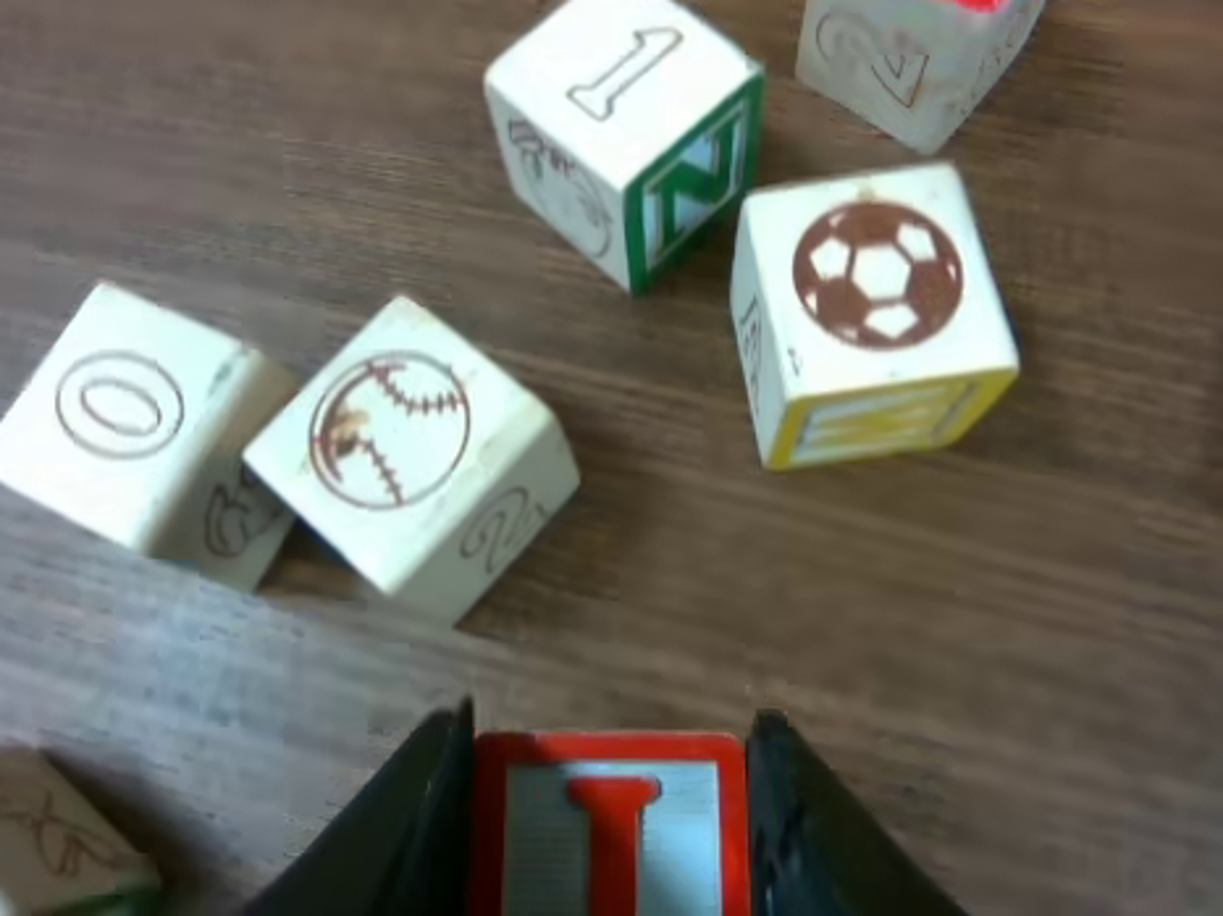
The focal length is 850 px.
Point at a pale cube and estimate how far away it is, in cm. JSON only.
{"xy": [623, 90], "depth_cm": 12.9}
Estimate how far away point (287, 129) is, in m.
0.171
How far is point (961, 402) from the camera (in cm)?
12.0
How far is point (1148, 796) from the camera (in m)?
0.119
